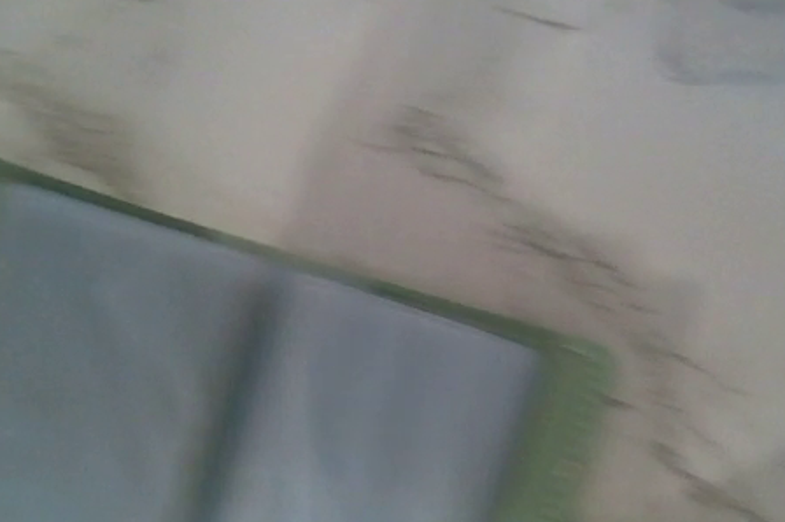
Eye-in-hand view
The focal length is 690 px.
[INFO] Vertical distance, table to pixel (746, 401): 0 cm.
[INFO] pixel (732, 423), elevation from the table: 0 cm.
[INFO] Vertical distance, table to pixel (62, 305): 3 cm.
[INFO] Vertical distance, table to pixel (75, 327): 3 cm.
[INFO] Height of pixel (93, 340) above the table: 3 cm.
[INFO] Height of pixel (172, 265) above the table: 2 cm.
